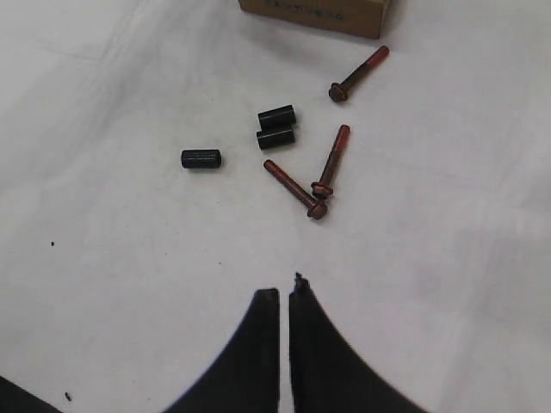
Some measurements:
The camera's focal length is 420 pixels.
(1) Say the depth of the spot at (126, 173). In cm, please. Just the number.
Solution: 41.9
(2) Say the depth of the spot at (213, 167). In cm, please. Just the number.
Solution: 40.0
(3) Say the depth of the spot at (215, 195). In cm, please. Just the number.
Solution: 40.1
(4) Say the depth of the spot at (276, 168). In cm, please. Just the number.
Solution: 38.9
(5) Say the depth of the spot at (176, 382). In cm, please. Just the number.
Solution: 35.3
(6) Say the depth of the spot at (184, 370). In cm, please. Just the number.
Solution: 35.5
